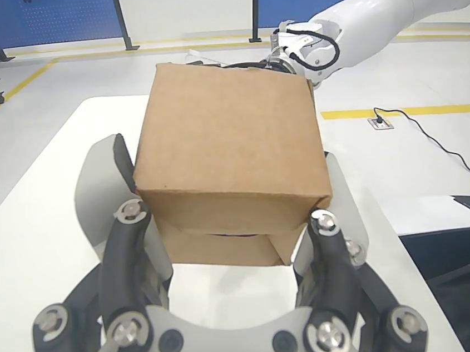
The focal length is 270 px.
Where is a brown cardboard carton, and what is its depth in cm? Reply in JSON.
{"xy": [223, 109], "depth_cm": 11.8}
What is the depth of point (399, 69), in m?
2.30
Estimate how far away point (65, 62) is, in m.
2.82
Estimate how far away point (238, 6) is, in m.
2.81
